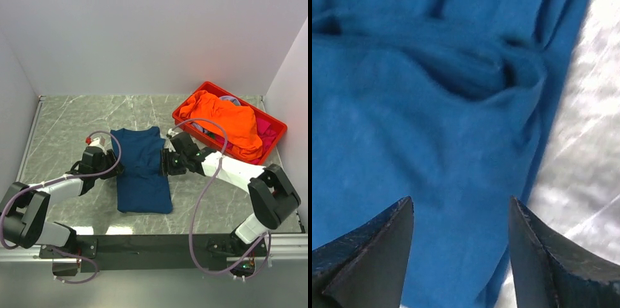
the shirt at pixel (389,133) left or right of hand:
left
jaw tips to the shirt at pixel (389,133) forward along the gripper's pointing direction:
6.3 cm
